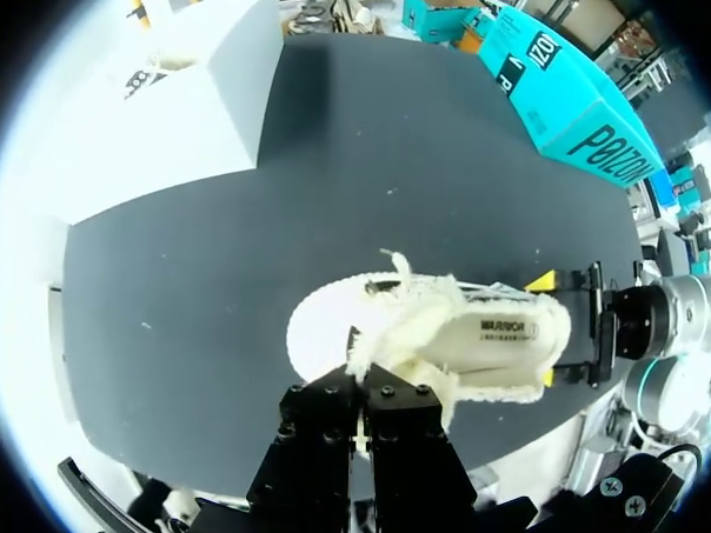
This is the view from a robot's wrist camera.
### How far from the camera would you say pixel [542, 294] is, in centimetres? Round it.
About 19 cm.

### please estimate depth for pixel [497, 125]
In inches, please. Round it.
About 11 in.

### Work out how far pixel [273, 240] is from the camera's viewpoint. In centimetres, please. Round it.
About 22 cm.

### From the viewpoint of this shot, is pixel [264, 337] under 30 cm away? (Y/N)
Y.

